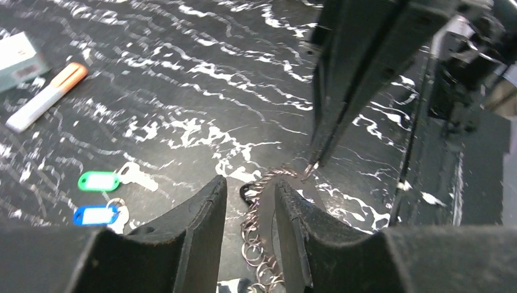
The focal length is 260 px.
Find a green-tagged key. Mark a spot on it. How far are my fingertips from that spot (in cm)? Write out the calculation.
Where the fingertips would meet: pixel (249, 180), depth ≈ 14.9 cm
Green-tagged key: pixel (96, 180), depth ≈ 30.9 cm
Forward = object depth − fingertip depth = 30.9 − 14.9 = 16.0 cm
Right of the fingertips ≈ -18.4 cm
Down from the fingertips ≈ 1.9 cm
Total distance = √(forward² + right² + down²) = √(16.0² + (-18.4)² + 1.9²) = 24.5 cm
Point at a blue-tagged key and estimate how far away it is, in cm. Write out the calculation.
Pixel: (90, 215)
Edges: (74, 215), (117, 215)
Apparent size = 117 − 74 = 43 px
Physical size ≈ 4.9 cm
Distance = focal length × physical size ÷ apparent size = 260 × 4.9 ÷ 43 = 29.6 cm
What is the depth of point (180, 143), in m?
0.34
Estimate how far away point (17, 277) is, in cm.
3.0
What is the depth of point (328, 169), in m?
0.34
